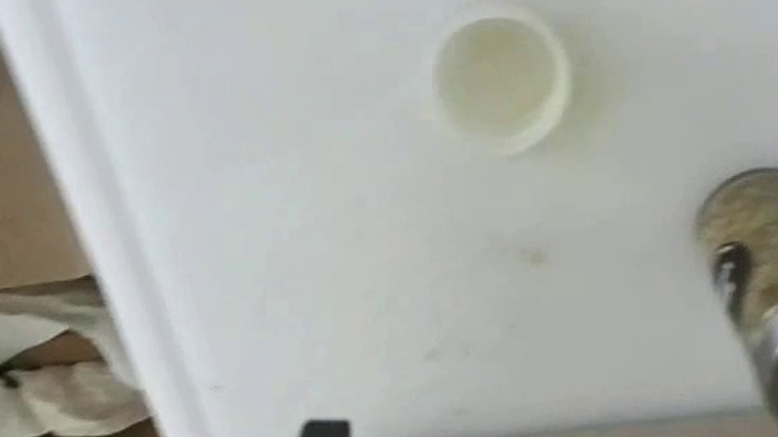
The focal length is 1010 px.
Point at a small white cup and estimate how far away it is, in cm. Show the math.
Position in the image: (502, 80)
Edge pixels: (448, 35), (560, 124)
Size in pixels = sqrt((560 - 448)^2 + (124 - 35)^2) = 143 px
Real size: about 4.5 cm
Depth = focal length * real size / size in pixels = 1010 * 4.5 / 143 = 31.8 cm
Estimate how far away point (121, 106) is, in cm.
33.7
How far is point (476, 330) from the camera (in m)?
0.384
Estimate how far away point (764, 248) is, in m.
0.305
